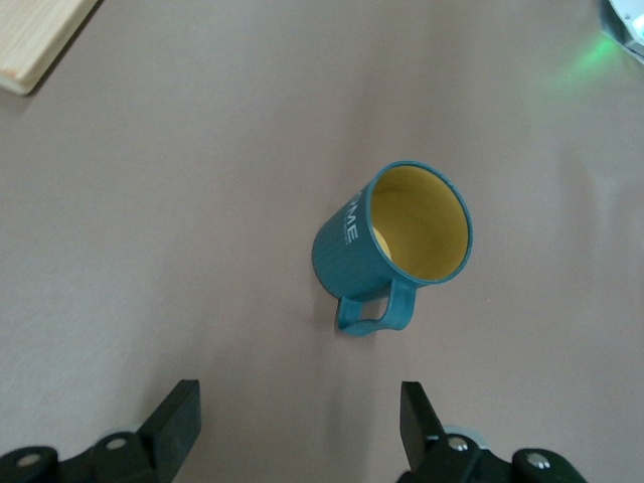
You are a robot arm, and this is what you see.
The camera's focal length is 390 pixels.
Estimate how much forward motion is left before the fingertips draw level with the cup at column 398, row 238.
14.6 cm
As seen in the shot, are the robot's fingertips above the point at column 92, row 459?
yes
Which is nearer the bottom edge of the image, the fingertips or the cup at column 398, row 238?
the fingertips
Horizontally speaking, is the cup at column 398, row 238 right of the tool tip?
yes
